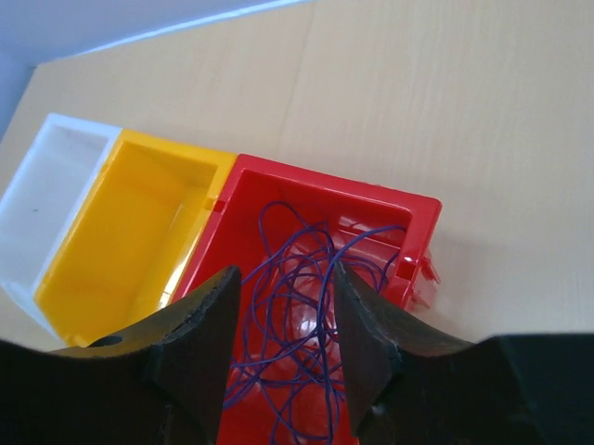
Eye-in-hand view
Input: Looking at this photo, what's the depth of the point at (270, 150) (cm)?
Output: around 31.6 centimeters
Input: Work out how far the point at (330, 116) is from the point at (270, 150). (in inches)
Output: around 2.3 inches
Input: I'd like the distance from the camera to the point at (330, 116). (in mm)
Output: around 300 millimeters
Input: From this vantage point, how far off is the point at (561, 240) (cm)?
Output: around 20.3 centimeters
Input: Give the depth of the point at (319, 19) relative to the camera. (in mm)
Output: around 343 millimeters
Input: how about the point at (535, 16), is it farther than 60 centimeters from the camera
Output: no
